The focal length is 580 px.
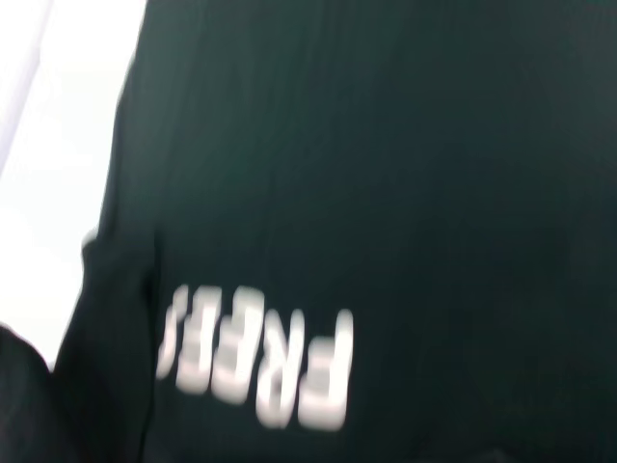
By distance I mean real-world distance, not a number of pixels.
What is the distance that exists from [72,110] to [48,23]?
22.8cm

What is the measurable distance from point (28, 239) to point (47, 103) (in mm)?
194

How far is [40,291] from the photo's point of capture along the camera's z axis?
58.5cm

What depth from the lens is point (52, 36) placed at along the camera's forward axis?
0.803 m

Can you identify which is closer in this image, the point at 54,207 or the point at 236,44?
the point at 236,44

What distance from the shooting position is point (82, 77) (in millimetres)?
690

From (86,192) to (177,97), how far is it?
0.508ft

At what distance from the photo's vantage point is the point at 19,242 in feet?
2.163

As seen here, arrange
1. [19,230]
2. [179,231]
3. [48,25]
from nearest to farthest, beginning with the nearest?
1. [179,231]
2. [19,230]
3. [48,25]

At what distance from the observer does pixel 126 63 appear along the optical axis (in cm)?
62.1

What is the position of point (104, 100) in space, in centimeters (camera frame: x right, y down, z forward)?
(-22.5, -14.3, 63.3)

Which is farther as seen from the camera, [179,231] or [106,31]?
[106,31]

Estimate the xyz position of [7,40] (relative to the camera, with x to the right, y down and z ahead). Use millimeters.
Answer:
(-409, -258, 784)

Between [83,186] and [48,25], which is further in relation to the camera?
[48,25]

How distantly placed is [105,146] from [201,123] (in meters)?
0.166

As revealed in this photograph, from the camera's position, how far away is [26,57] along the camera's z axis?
803 millimetres

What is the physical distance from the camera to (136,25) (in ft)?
2.077

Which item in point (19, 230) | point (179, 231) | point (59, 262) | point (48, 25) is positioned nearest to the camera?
point (179, 231)

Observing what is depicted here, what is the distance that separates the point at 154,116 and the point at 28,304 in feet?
0.782

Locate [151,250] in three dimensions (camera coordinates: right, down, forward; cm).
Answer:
(-13.0, 1.3, 46.8)

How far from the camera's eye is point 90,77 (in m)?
0.675

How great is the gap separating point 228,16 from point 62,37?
38.4 centimetres

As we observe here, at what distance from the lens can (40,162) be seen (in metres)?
0.694
